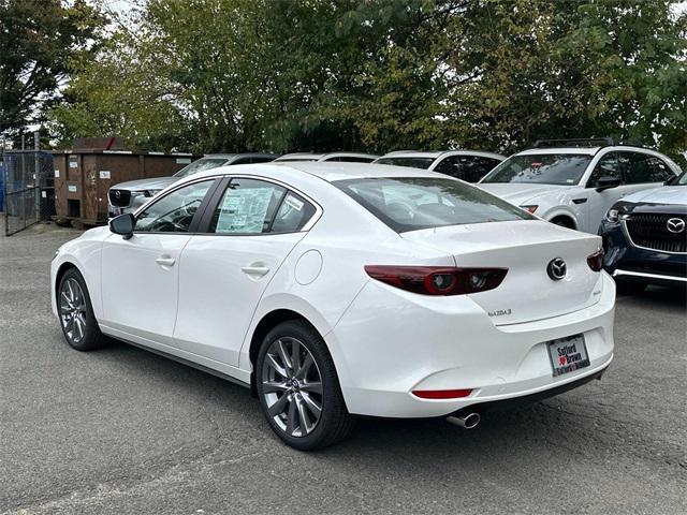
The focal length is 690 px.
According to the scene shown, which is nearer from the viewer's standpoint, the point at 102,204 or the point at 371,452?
the point at 371,452

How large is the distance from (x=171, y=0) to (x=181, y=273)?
13639 millimetres

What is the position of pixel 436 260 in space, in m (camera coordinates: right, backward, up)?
(0.44, -3.24, -0.01)

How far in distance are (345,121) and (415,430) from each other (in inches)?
428

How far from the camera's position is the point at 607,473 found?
3496 millimetres

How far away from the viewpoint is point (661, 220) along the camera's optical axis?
7.06 m

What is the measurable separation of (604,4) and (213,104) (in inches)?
357

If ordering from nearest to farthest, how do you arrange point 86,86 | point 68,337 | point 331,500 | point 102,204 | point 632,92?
1. point 331,500
2. point 68,337
3. point 632,92
4. point 102,204
5. point 86,86

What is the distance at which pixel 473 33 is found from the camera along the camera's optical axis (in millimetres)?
12953

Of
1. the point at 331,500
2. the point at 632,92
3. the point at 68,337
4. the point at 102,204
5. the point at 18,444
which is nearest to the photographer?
the point at 331,500

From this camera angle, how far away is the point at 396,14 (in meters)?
12.5

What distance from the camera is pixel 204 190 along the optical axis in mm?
4684

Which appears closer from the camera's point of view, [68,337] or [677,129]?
[68,337]

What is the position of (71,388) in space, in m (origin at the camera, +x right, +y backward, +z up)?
(-1.87, -4.74, -0.90)

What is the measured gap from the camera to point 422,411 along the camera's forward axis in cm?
321

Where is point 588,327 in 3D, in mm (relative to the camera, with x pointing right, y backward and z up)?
(1301, -3664, -373)

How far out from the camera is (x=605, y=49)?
39.7 feet

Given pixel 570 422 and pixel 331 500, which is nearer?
pixel 331 500

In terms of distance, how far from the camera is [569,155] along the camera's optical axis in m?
9.44

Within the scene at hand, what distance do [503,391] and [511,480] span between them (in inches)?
19.9

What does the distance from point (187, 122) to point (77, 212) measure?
3.80 meters

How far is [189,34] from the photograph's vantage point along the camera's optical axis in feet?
51.8

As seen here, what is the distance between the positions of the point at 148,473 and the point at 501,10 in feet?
35.8
